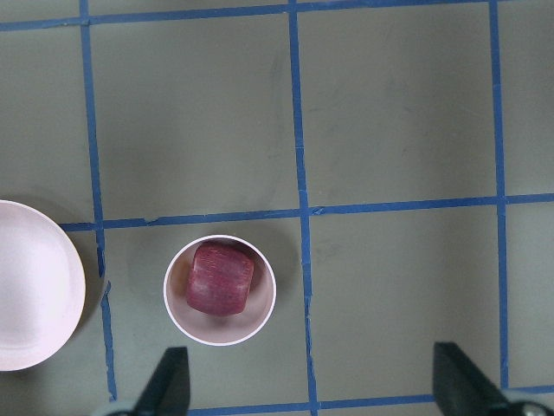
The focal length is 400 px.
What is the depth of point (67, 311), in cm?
47.4
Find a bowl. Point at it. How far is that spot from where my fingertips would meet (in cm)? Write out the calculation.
Where the fingertips would meet: pixel (308, 354), depth ≈ 16.0 cm
Bowl: pixel (210, 329), depth ≈ 45.3 cm
Ahead = object depth − fingertip depth = 45.3 − 16.0 = 29.3 cm
Right of the fingertips ≈ -8.8 cm
Down from the fingertips ≈ 7.8 cm
Distance = √(ahead² + right² + down²) = √(29.3² + (-8.8)² + 7.8²) = 31.6 cm
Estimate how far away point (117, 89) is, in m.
0.469
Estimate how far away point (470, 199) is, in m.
0.481
